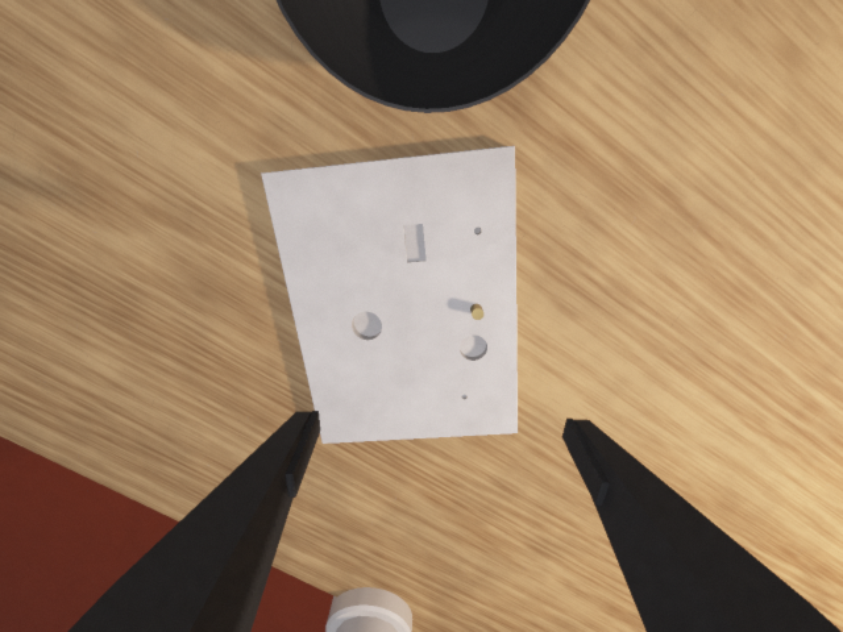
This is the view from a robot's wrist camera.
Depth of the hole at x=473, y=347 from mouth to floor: 0.7cm
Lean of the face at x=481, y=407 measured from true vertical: 90°
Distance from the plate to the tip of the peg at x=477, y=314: 1.1cm
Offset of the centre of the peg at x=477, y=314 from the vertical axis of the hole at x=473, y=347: 3.0cm
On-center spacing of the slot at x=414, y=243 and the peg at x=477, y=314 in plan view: 6.3cm
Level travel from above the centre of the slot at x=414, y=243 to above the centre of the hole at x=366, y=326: 7.0cm
